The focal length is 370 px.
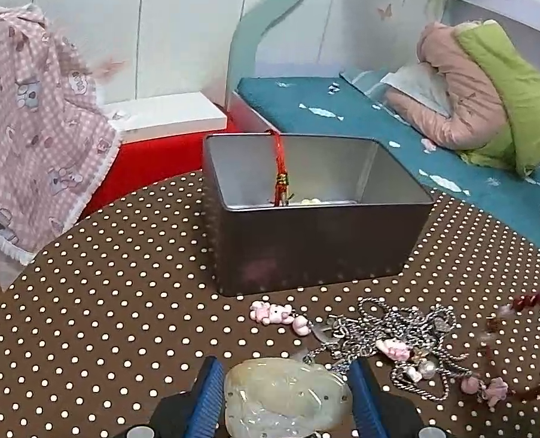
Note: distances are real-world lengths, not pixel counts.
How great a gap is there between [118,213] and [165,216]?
40 millimetres

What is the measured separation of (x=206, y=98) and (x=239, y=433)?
1394mm

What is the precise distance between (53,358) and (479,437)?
0.26m

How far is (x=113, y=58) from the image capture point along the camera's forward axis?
46.93 inches

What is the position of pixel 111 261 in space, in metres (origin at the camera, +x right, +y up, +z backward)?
(-0.112, -0.027, -0.240)

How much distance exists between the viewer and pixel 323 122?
3.999 feet

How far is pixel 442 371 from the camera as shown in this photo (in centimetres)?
19.7

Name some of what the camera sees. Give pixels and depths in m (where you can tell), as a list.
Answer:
- pale green jade pendant (283, 401): 0.106 m
- open grey metal box (310, 212): 0.202 m
- polka-dot table (106, 308): 0.208 m
- red cord (280, 170)

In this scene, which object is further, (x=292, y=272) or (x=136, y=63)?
(x=136, y=63)

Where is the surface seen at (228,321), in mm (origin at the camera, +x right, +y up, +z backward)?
(-26, -61, -214)

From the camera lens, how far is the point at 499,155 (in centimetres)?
116.5

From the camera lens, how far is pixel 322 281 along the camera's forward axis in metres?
0.24

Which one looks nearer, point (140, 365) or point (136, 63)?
point (140, 365)

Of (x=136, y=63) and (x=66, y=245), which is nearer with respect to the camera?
(x=66, y=245)

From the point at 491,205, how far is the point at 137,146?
44.04 inches

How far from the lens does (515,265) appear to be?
30.1 cm

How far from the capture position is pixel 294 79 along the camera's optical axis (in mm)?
1545

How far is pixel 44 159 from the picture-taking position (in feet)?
2.92
